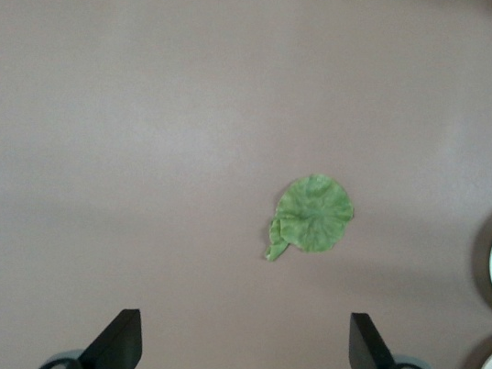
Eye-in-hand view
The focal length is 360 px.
The forward offset of the leaf at (315, 207) from the gripper's fingertips along the tool axis is 36.8 cm.
The lateral move that lines the hand up with the leaf at (315, 207) is 8.0 cm right.
